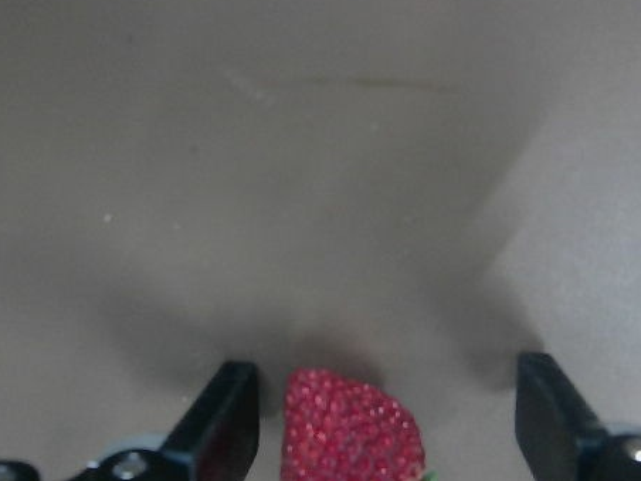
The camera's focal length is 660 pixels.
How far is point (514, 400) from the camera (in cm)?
15.5
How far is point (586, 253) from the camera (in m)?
0.131
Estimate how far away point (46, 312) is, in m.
0.131
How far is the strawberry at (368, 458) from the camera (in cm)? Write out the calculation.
Actual span ≈ 2.8 cm
Edge pixels: (283, 454), (423, 462)
Span in pixels = √((423 - 283)² + (462 - 454)²) = 140 px
Depth = focal length · actual span / span in pixels = 660 · 2.8 / 140 = 13.2 cm
